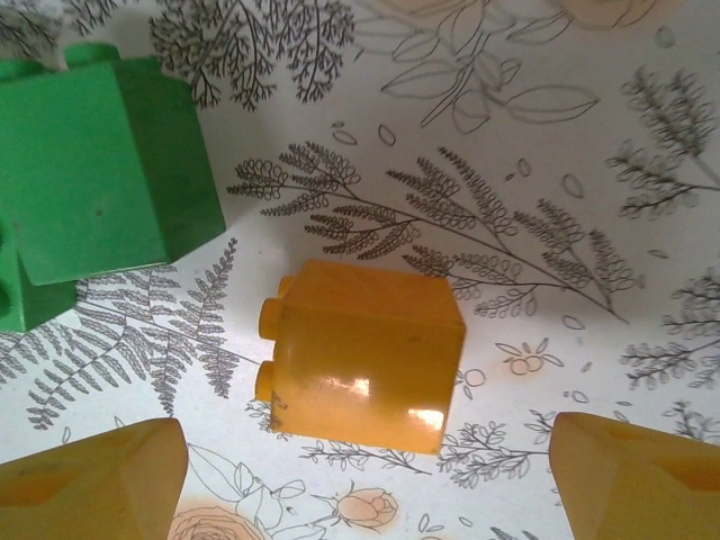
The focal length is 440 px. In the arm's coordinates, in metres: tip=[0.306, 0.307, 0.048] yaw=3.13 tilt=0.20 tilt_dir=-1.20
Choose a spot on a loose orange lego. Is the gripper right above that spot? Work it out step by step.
Loose orange lego: pixel (365, 354)
Spot straight below the gripper: (369, 428)
Offset right in the image ≈ -0.001 m
Offset up in the image ≈ 0.018 m
Image right, in the arm's axes = (cos(yaw), sin(yaw)) = (cos(3.13), sin(3.13)) = (-1.000, 0.012)
Image up, in the arm's axes = (-sin(yaw), cos(yaw)) = (-0.012, -1.000)
Move = offset right · image right + offset up · image up = -0.001 · (-1.000, 0.012) + 0.018 · (-0.012, -1.000) = (0.001, -0.018) m
New position = tip + move = (0.306, 0.307) + (0.001, -0.018) = (0.307, 0.289) m
Distance to move = √(0.001² + (-0.018)²) = 0.018 m
Lined up (within 0.02 m)? 0.018 < 0.02, so yes
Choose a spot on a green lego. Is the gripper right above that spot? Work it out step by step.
Green lego: pixel (101, 170)
Spot straight below the gripper: (369, 428)
Offset right in the image ≈ -0.050 m
Offset up in the image ≈ 0.055 m
Image right, in the arm's axes = (cos(yaw), sin(yaw)) = (cos(3.13), sin(3.13)) = (-1.000, 0.012)
Image up, in the arm's axes = (-sin(yaw), cos(yaw)) = (-0.012, -1.000)
Move = offset right · image right + offset up · image up = -0.050 · (-1.000, 0.012) + 0.055 · (-0.012, -1.000) = (0.049, -0.056) m
New position = tip + move = (0.306, 0.307) + (0.049, -0.056) = (0.355, 0.251) m
Distance to move = √(0.049² + (-0.056)²) = 0.074 m
Lined up (within 0.02 m)? 0.074 ≥ 0.02, so no
